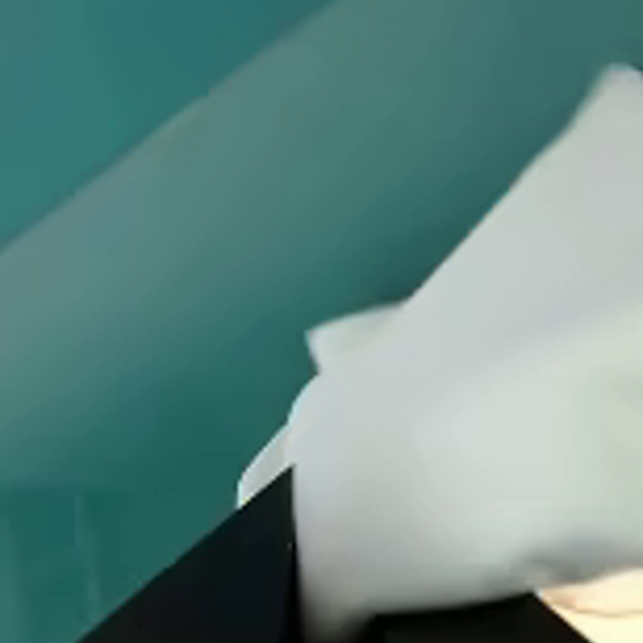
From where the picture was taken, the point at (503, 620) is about 10.8 centimetres away.
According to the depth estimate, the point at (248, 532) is 13.5 centimetres from the camera.
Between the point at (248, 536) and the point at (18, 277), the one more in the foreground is the point at (248, 536).
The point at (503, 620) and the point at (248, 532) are 4.1 centimetres apart.
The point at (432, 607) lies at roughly 11.2 centimetres from the camera.
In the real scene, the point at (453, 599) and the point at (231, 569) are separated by 2.8 centimetres, point to point.
